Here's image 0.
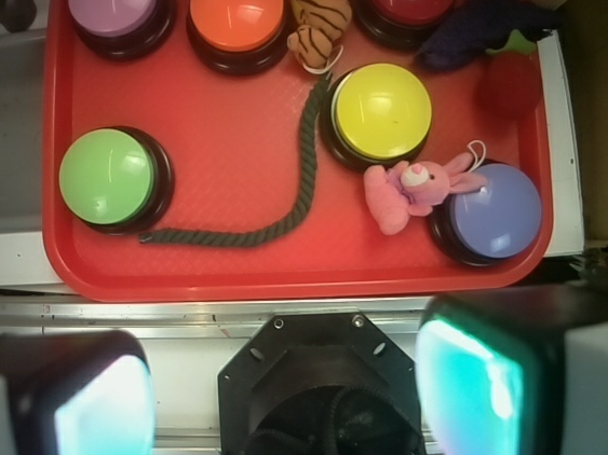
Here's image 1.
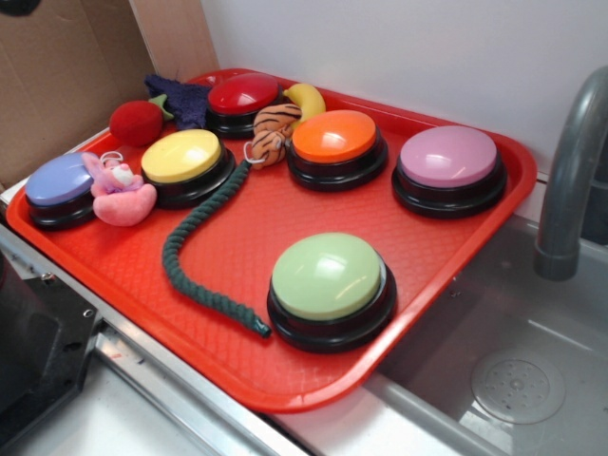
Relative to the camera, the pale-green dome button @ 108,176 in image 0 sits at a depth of 24.7cm.
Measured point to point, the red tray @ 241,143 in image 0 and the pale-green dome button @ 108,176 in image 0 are 10.3cm apart.
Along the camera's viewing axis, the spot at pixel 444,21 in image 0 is 28.8cm out.
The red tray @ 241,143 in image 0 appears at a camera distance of 28.7cm.
